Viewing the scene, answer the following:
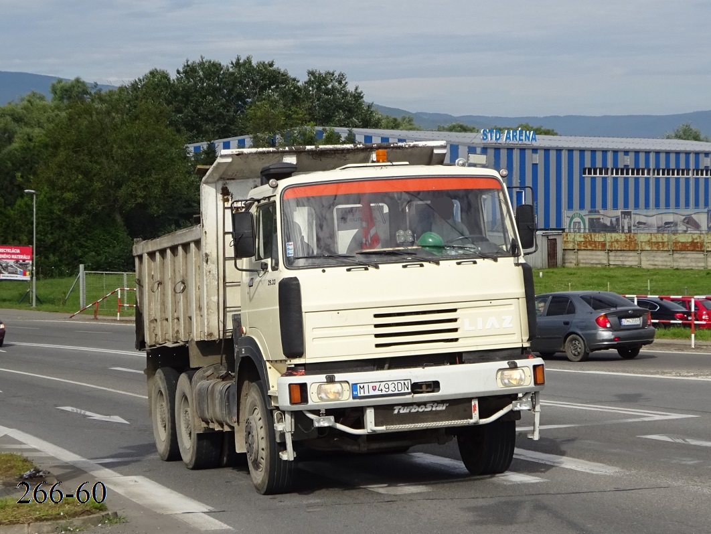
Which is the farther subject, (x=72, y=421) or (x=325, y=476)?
(x=72, y=421)

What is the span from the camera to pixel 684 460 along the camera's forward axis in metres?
9.73

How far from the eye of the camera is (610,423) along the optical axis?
12727 millimetres

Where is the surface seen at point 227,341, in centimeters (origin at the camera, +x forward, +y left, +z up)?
(1001, 119, -70)

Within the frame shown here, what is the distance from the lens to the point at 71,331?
4081 centimetres

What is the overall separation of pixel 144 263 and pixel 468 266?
5222 mm

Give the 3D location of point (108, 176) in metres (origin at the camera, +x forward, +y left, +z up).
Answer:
(77.75, 17.92, 6.59)

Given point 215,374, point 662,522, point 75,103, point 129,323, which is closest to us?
point 662,522

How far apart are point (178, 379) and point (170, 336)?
1.57 feet

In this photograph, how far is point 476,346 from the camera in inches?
322

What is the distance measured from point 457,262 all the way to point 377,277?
666 mm

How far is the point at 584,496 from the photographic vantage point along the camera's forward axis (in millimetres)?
8039

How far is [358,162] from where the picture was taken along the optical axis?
10188 millimetres

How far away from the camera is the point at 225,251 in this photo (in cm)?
976

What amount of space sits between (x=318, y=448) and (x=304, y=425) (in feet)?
1.38

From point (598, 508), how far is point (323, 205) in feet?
9.96

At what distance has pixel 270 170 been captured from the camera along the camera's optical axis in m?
8.80

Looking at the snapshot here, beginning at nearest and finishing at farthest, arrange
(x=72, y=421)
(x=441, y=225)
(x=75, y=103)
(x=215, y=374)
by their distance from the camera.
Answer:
(x=441, y=225), (x=215, y=374), (x=72, y=421), (x=75, y=103)

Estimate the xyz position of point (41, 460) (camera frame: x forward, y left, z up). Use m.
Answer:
(11.20, 3.29, -2.03)

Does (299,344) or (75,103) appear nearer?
(299,344)

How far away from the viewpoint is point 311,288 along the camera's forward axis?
800cm

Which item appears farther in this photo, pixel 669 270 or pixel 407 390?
pixel 669 270

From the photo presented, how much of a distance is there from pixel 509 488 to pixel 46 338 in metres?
31.2
